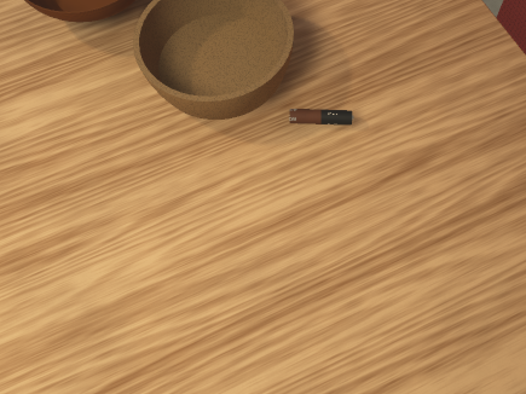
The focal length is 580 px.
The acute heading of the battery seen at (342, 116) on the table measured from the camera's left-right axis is 4 degrees.
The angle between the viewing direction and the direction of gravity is 25 degrees.
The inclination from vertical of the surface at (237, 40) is 90 degrees.
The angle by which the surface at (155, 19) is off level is 82 degrees.
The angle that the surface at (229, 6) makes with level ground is 74 degrees.
